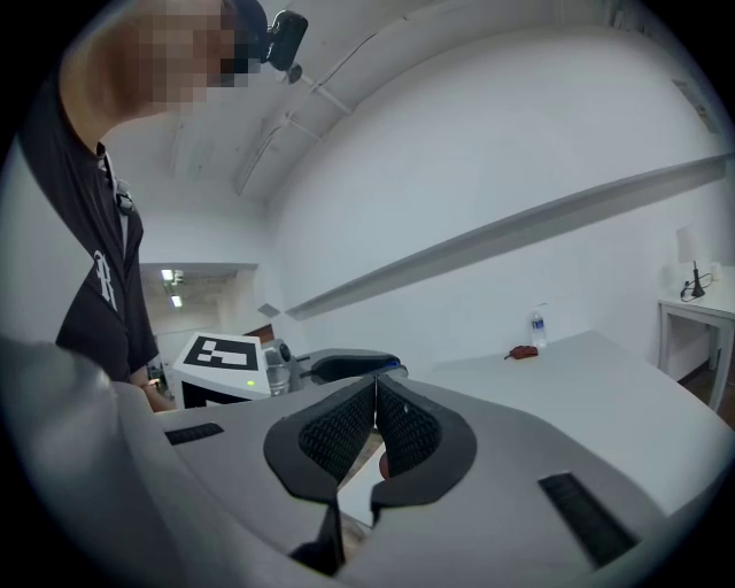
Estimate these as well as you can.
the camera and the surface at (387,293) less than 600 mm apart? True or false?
False.
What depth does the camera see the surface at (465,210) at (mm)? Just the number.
684
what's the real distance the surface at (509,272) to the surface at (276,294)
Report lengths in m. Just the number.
1.813
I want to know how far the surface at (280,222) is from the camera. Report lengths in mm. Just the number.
1537
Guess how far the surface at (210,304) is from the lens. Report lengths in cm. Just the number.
332.3
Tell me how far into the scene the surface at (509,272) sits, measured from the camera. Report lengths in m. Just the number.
0.707
